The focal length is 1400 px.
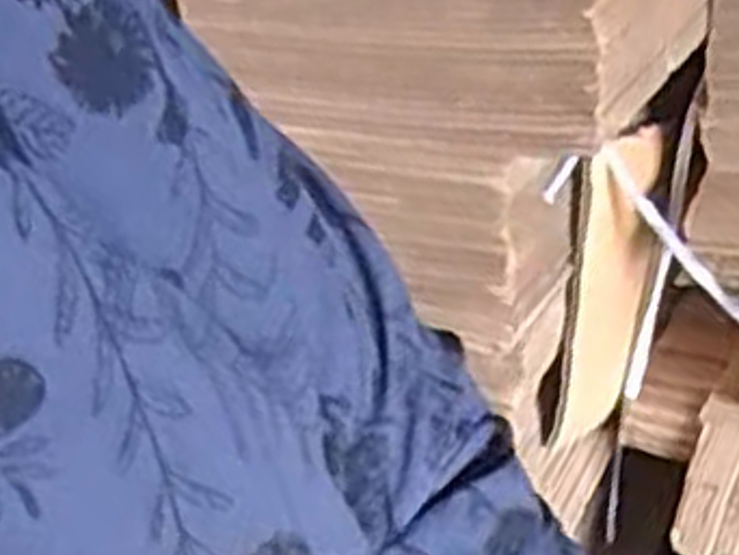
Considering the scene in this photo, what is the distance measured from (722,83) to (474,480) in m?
0.557

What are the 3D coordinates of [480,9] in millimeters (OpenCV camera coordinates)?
(60, -145, 756)

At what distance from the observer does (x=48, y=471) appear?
0.203 meters

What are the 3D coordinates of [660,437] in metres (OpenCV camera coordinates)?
(0.202, 0.111, 0.958)

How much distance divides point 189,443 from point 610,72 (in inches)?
22.16

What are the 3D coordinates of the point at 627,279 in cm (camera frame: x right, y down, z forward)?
(18.0, 0.1, 96.2)

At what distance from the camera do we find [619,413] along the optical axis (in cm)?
97.2

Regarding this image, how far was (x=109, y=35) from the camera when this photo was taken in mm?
221

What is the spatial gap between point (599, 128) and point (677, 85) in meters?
0.182

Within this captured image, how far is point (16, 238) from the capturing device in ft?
0.626

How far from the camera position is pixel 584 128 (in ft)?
2.439

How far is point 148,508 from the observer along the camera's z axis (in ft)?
0.691

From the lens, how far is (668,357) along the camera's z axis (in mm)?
978

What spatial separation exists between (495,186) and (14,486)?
0.634 metres

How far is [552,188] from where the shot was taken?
33.70 inches

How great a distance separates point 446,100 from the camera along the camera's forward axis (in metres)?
0.784
